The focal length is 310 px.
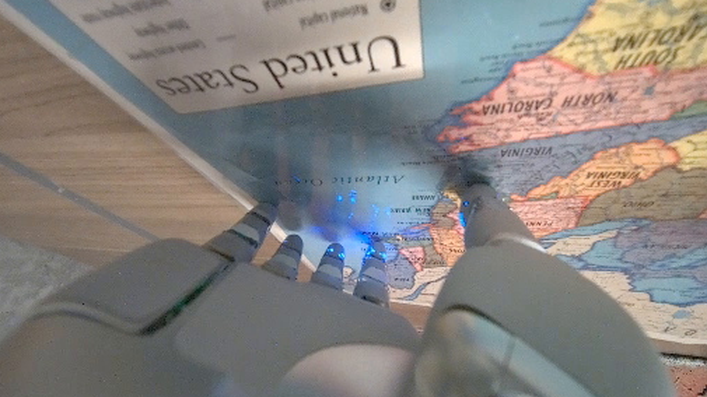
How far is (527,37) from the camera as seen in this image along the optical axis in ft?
0.267

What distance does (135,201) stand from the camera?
0.221 metres

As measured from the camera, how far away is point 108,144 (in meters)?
0.163

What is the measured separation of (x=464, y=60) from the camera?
0.089 meters

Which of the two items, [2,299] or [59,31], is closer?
[59,31]

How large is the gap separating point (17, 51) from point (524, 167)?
193 millimetres

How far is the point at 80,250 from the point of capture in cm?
36.7

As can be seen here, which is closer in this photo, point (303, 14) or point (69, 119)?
point (303, 14)

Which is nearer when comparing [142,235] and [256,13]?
[256,13]

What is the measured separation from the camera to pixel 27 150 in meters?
0.177

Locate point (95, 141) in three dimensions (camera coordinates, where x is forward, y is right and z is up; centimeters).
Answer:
(16.2, -13.4, 2.7)

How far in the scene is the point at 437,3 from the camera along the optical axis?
0.255ft

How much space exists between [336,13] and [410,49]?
2.2 cm

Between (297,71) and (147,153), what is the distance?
114 millimetres

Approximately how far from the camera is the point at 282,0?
82mm

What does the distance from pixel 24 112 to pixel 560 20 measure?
21.9cm

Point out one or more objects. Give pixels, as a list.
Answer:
- map [626, 115]

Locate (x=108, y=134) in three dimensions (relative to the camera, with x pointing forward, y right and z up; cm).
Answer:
(15.5, -12.2, 2.9)
